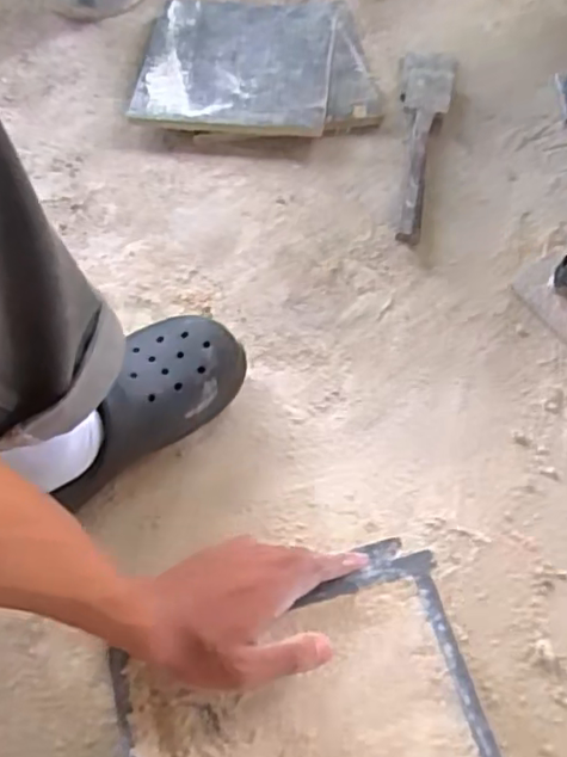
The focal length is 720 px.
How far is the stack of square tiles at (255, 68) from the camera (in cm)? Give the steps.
Edge pixels: (132, 92), (383, 98)
Physical size across the view ≈ 34.4 cm
Size in pixels = √((383 − 132)² + (98 − 92)²) = 251 px
Depth = focal length × physical size / size in pixels = 720 × 34.4 / 251 = 98.7 cm
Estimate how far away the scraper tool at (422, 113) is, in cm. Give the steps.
Edge pixels: (418, 54), (414, 245)
Physical size across the view ≈ 23.9 cm
Size in pixels = √((418 − 414)² + (245 − 54)²) = 191 px
Depth = focal length × physical size / size in pixels = 720 × 23.9 / 191 = 90.1 cm
